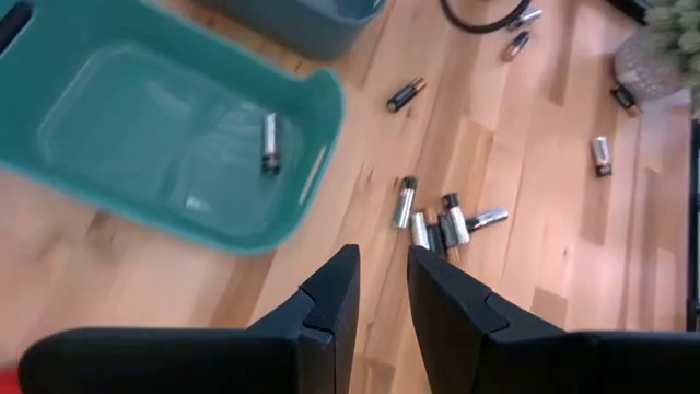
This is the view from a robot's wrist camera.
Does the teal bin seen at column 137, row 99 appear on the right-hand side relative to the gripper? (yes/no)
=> no
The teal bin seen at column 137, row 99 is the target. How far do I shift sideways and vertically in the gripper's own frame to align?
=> left by 18.0 centimeters; up by 3.6 centimeters
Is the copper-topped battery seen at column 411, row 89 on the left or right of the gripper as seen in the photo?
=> right
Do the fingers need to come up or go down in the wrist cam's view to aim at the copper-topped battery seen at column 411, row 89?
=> up
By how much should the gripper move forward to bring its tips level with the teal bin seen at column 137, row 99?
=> about 18.9 centimeters
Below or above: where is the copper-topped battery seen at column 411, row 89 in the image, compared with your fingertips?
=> above
